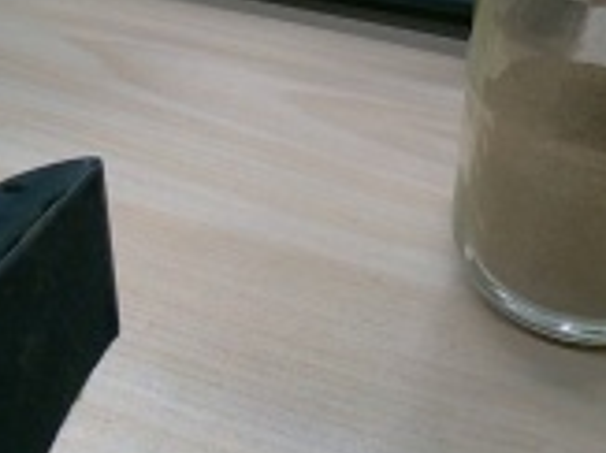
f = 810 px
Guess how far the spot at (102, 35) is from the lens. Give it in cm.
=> Close to 28.4 centimeters.
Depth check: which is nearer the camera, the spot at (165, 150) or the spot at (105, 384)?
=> Should be the spot at (105, 384).
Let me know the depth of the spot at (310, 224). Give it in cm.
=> The depth is 20.3 centimeters.
